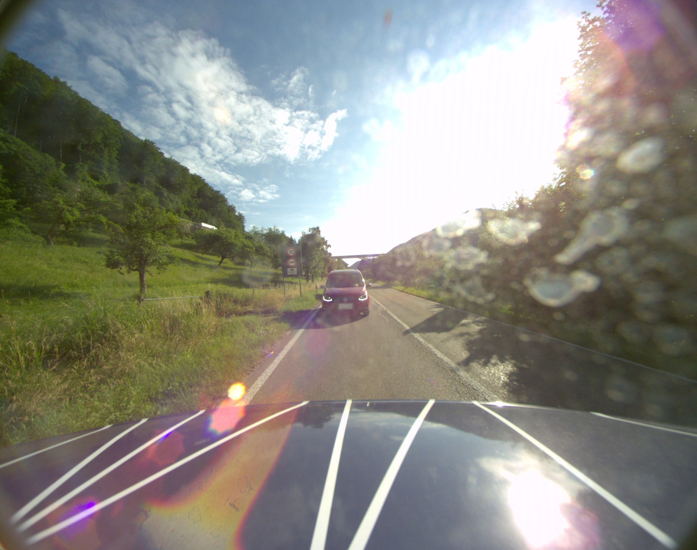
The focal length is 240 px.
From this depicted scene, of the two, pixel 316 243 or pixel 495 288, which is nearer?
pixel 495 288

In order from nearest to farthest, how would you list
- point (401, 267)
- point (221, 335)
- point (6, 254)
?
point (221, 335), point (6, 254), point (401, 267)

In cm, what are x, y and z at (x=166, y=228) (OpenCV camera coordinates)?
(-1027, -277, 1367)

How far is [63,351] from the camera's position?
3911 mm

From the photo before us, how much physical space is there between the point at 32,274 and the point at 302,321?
1623 centimetres

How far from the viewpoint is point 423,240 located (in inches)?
1914

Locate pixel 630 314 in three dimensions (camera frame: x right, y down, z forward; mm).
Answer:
(6811, 889, 5937)

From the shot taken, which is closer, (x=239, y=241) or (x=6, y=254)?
(x=6, y=254)

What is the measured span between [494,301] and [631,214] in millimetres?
7559

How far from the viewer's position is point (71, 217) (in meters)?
21.2

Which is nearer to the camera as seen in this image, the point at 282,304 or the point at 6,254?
the point at 282,304

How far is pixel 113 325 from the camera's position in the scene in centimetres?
447

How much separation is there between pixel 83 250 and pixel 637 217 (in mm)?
35403

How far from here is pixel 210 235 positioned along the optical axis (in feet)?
113

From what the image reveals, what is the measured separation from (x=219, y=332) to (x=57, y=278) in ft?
46.8

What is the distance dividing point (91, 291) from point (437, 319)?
59.5 feet

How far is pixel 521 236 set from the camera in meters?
7.97

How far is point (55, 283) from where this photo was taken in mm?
12174

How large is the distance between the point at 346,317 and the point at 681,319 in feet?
30.8

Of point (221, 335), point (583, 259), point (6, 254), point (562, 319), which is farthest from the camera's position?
point (6, 254)

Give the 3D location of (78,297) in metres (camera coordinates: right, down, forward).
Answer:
(-13.02, 0.96, 11.73)

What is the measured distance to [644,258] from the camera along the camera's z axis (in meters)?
5.80

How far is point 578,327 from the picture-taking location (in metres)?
7.40
